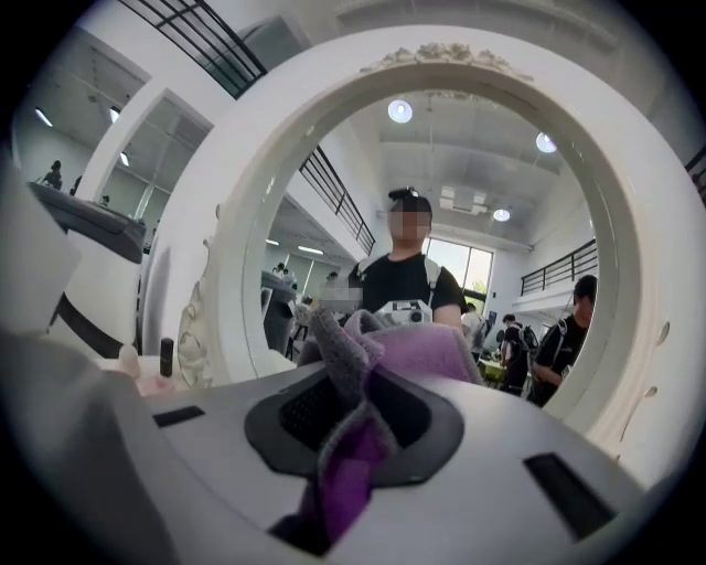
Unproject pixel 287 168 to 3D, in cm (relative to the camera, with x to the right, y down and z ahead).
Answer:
(-11.7, -18.9, 24.1)

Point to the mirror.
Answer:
(463, 198)

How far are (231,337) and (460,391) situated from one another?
0.725 ft

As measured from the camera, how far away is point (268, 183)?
224 millimetres

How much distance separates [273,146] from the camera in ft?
0.67

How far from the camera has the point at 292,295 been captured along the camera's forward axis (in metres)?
0.91

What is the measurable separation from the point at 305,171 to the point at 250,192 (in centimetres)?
329.6

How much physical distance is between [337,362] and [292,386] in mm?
25

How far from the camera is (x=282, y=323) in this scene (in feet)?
2.93

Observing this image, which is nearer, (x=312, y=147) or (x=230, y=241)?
(x=230, y=241)

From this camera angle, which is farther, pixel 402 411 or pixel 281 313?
pixel 281 313

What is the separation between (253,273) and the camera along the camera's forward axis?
0.22 m

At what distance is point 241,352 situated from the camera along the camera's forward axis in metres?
0.16

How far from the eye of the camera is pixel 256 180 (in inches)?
8.09

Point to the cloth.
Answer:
(386, 353)

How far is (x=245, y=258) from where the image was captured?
0.685ft

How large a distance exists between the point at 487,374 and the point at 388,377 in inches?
168.38

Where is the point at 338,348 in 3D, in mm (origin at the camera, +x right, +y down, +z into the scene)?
(-9, 35, 82)

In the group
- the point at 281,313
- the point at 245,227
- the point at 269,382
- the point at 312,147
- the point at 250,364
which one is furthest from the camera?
the point at 281,313
